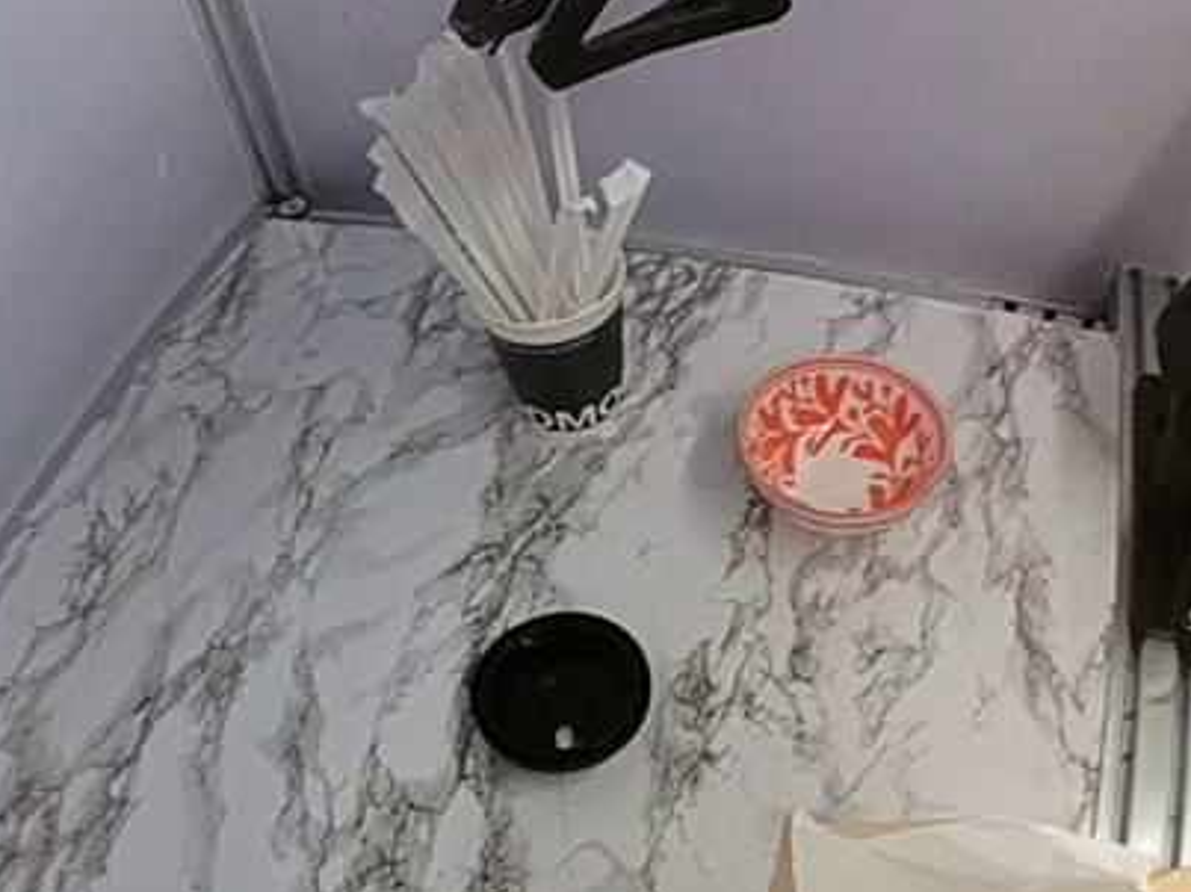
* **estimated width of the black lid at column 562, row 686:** 8.8 cm
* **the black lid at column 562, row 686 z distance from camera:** 50.1 cm
